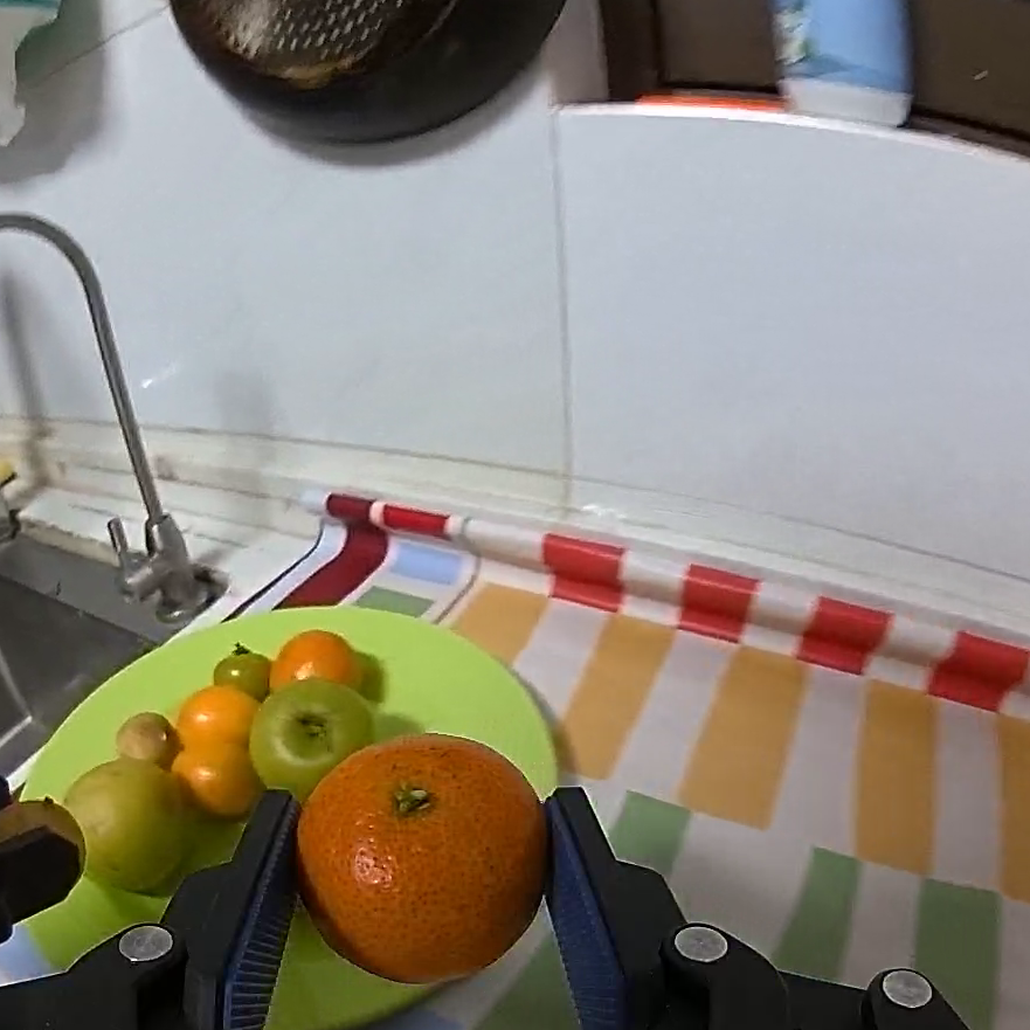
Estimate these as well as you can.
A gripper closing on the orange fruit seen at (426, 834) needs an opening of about 1.5 inches.
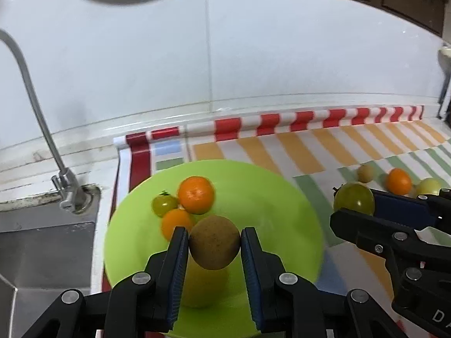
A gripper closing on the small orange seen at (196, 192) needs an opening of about 1.5 inches.
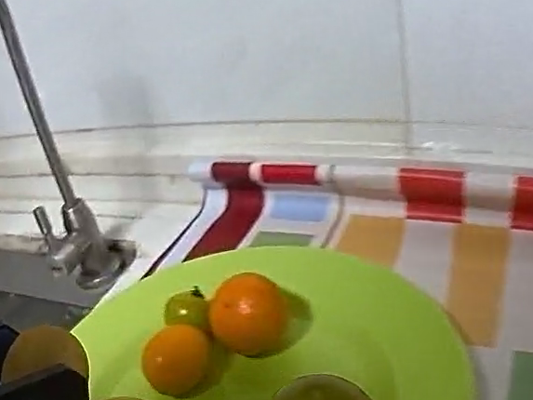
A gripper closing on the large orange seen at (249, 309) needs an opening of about 1.6 inches.
